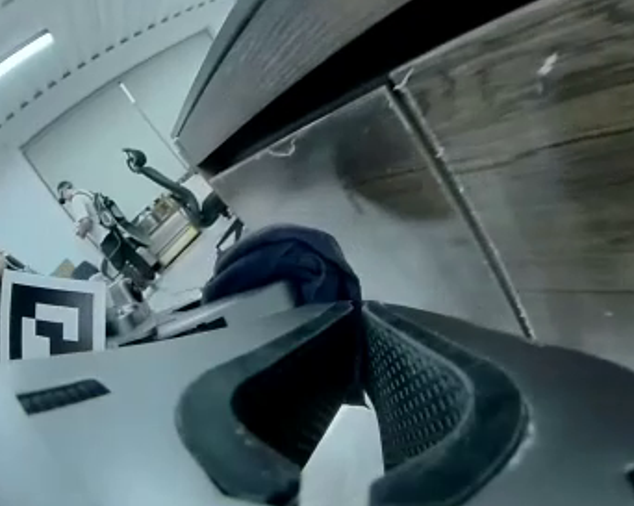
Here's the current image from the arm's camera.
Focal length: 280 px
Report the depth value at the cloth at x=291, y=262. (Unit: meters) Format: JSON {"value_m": 0.213}
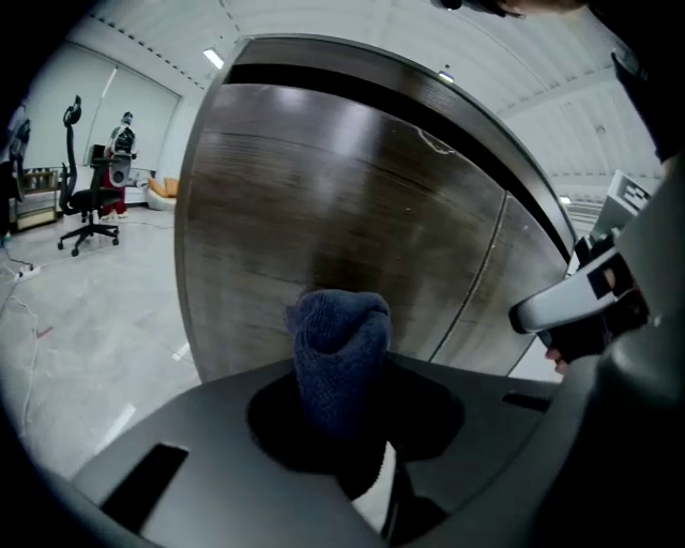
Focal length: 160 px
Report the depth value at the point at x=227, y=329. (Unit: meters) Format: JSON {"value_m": 0.171}
